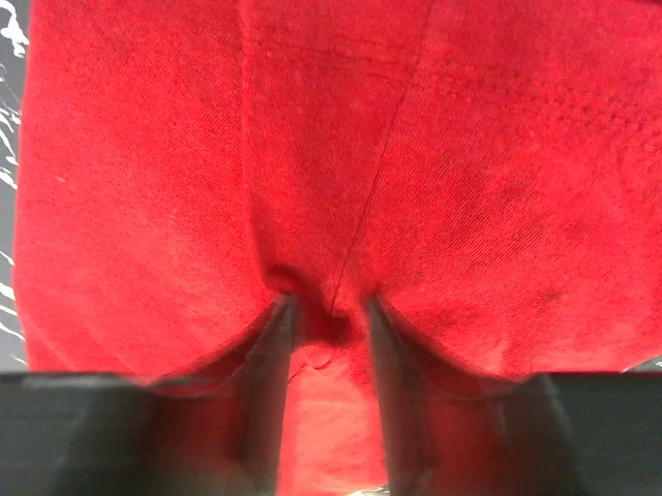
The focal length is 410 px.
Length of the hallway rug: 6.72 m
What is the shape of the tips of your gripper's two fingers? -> Narrow and tapered
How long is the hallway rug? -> 6.72 m
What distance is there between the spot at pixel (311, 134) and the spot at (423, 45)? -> 3.5 centimeters
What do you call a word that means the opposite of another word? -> An antonym
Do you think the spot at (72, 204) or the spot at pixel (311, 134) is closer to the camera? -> the spot at pixel (311, 134)
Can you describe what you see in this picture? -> Two dark gripper fingers point at a creased, stitched red fabric lying on a dark surface with white veins.
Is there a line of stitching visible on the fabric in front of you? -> Yes, stitching runs across the upper part of the fabric.
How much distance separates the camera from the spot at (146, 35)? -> 9.6 centimeters
